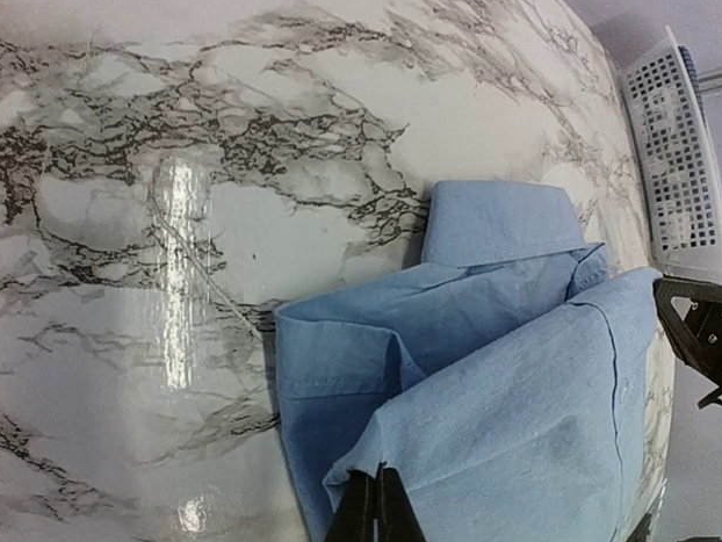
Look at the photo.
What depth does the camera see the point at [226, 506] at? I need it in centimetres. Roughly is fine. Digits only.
12
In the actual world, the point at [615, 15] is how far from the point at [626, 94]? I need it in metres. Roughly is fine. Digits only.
0.12
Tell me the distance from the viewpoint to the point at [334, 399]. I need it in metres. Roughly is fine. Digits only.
0.14
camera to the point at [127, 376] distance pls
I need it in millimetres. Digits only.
104
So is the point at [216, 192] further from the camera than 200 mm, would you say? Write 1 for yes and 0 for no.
0
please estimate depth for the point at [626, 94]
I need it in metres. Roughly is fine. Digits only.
0.42
